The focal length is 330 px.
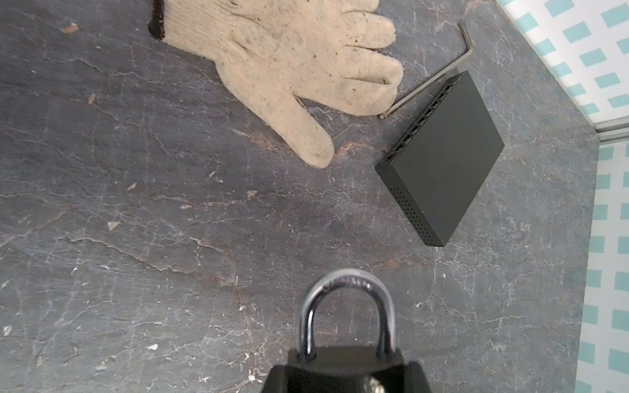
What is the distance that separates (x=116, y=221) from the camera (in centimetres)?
21.5

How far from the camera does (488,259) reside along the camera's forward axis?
0.396 meters

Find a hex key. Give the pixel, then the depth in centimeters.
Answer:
(449, 68), 37.3 centimeters

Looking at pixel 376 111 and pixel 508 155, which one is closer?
pixel 376 111

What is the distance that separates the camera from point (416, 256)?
0.336 metres

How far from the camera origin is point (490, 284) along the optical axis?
1.294ft

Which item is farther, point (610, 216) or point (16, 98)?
point (610, 216)

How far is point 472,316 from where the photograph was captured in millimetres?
375

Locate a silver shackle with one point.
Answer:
(347,311)

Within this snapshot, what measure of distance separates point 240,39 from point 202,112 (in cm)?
5.8

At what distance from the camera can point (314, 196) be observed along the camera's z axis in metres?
0.283

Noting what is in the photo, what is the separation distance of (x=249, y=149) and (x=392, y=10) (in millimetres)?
213

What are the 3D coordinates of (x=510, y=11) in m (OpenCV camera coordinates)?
(0.306, -0.268, 0.490)

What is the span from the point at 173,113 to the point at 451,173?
25.7 cm

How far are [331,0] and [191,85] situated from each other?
0.483 feet

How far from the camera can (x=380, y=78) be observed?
316mm

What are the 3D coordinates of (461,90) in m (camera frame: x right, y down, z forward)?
(0.161, -0.107, 0.349)

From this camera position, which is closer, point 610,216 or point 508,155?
point 508,155

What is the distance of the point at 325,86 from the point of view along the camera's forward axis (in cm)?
28.9
